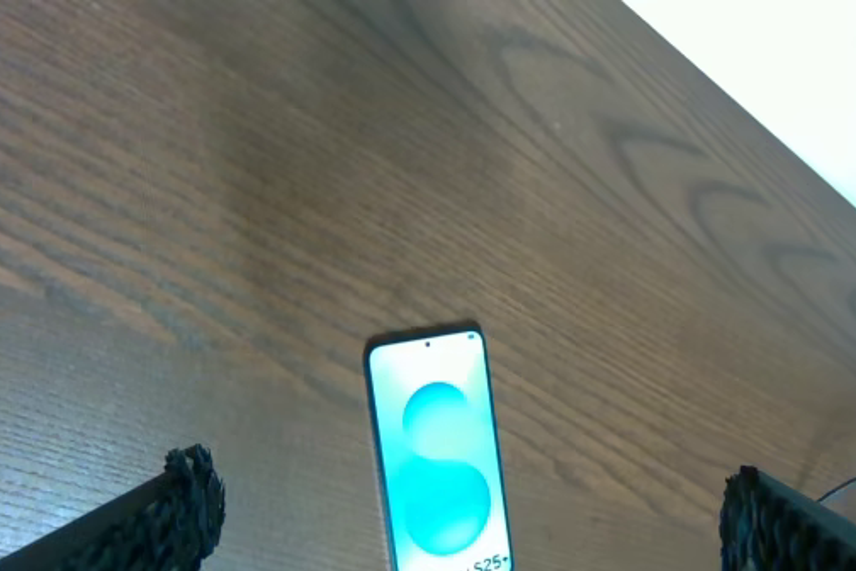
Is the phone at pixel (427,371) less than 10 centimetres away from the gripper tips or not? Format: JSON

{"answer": false}

